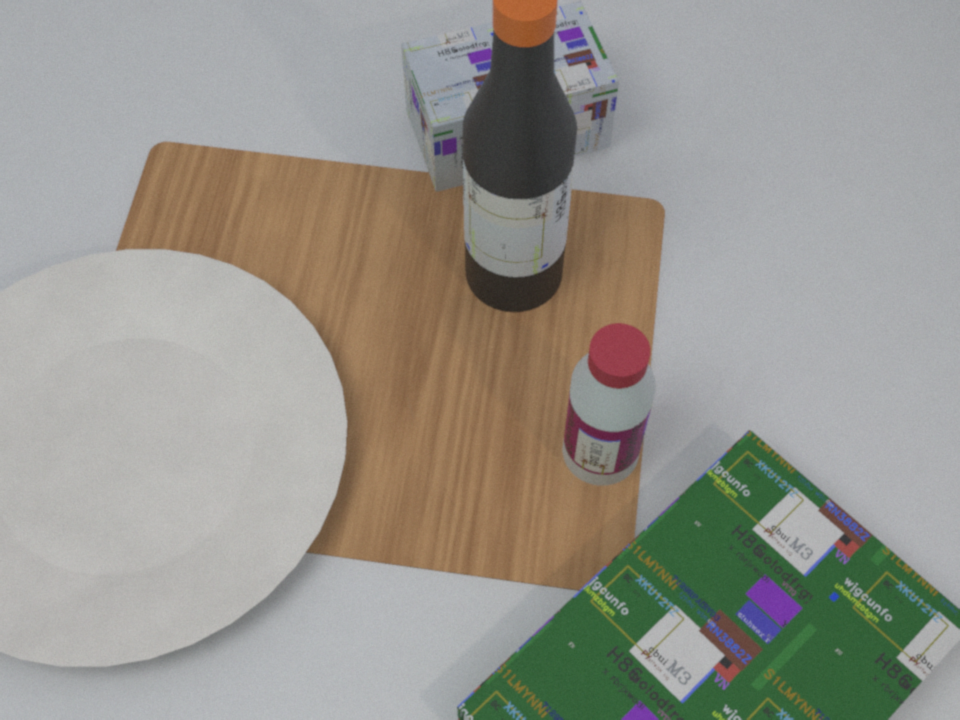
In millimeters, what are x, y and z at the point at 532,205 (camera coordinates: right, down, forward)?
(28, -82, 687)

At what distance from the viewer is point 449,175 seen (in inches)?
32.02

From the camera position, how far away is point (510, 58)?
611 millimetres

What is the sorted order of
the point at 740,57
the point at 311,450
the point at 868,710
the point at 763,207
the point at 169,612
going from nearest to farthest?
the point at 868,710, the point at 169,612, the point at 311,450, the point at 763,207, the point at 740,57

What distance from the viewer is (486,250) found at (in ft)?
2.402

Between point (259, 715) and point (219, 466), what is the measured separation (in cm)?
14.1

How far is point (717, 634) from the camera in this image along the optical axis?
0.654 m

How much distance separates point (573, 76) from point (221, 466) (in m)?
0.313

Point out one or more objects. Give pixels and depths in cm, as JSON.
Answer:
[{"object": "bottle", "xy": [518, 163], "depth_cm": 65.7}]

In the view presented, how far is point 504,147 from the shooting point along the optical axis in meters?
0.652

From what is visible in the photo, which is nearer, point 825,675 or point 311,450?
point 825,675

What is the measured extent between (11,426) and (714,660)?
1.350 ft

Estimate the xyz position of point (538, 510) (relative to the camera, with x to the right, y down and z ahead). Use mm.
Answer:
(32, 84, 719)

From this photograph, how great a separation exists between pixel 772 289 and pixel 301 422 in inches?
11.67

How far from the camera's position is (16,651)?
663 mm

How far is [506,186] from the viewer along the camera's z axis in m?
0.672

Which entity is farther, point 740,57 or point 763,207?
point 740,57

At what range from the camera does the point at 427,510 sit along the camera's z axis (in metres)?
0.719
